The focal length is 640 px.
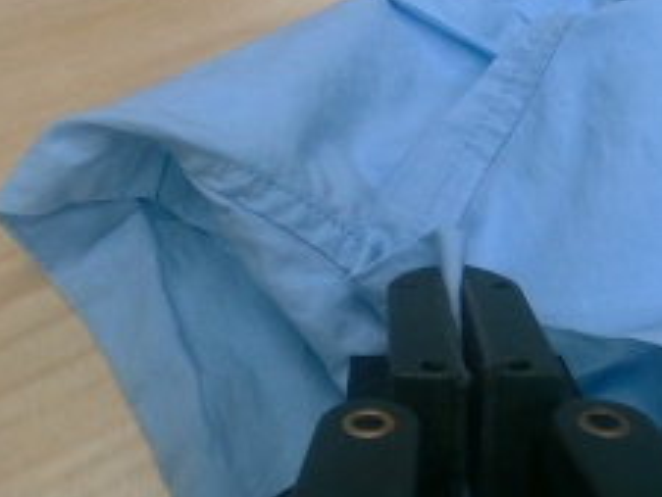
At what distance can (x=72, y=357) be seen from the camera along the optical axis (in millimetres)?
123

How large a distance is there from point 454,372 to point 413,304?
0.061 feet

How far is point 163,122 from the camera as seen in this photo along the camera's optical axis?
11.4 centimetres

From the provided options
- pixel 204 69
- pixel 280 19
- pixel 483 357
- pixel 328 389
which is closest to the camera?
pixel 483 357

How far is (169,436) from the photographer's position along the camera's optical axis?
100 millimetres

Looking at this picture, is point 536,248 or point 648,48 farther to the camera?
point 648,48

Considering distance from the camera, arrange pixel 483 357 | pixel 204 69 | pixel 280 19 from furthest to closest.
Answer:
1. pixel 280 19
2. pixel 204 69
3. pixel 483 357

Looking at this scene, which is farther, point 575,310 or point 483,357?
point 575,310

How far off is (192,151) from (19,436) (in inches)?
2.33

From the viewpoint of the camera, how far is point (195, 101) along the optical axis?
12.2 cm

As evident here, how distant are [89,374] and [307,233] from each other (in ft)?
0.159

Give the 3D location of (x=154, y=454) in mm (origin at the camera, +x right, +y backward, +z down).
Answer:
(-28, -104, 33)

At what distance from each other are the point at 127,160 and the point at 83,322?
3.1 centimetres

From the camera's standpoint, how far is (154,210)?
13.0cm

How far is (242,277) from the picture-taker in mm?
120

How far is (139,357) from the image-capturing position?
10.5 cm

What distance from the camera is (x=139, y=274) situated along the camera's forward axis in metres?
0.116

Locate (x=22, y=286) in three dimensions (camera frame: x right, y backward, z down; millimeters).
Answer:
(-62, -133, 8)

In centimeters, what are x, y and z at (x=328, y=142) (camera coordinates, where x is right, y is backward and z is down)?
(0.0, -13.4, -2.2)

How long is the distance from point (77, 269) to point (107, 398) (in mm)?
24

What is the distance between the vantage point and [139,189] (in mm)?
128

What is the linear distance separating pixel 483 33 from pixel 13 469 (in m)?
0.144

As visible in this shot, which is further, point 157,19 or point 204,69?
point 157,19
